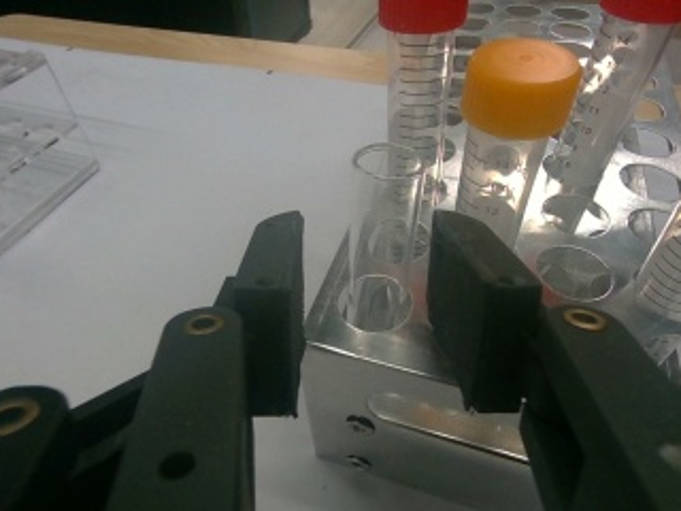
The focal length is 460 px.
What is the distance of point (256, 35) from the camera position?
1.553m

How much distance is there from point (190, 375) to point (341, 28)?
2360mm

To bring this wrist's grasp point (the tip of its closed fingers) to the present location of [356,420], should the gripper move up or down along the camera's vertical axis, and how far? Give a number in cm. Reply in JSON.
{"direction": "down", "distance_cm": 4.1}

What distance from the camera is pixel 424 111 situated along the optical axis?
12.2 centimetres

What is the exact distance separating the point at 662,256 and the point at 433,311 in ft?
0.176

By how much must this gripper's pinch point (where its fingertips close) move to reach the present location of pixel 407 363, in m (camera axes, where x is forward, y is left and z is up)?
(-0.007, -0.008, -0.018)

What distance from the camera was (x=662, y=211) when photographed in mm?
137

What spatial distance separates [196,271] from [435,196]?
136 mm

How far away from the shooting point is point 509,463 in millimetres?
120

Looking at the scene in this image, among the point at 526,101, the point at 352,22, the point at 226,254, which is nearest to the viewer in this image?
the point at 526,101

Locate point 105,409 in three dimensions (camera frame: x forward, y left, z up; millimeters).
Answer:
(67, 34, -23)

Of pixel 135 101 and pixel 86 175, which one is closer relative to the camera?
pixel 86 175

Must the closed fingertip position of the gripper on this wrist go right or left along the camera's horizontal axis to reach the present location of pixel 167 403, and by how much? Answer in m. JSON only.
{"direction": "left", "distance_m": 0.028}

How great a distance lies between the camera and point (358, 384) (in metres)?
0.115

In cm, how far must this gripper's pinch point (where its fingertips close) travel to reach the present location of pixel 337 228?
13.2

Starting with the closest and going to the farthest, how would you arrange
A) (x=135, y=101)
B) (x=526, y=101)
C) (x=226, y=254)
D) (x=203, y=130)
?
(x=526, y=101) < (x=226, y=254) < (x=203, y=130) < (x=135, y=101)

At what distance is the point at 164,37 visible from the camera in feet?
1.558

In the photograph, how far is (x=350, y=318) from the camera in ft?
0.377

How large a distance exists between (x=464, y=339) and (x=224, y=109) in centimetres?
29.3

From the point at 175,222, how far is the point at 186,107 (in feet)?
0.408

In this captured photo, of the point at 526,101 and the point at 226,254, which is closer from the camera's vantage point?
the point at 526,101

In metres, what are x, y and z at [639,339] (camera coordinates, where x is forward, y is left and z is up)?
(0.108, -0.069, -0.020)

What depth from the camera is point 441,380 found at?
0.336 feet

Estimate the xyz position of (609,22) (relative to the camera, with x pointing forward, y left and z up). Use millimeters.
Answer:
(113, -66, 57)

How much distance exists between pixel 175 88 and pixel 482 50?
32.0cm

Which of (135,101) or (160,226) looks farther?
(135,101)

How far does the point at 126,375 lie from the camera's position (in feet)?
0.613
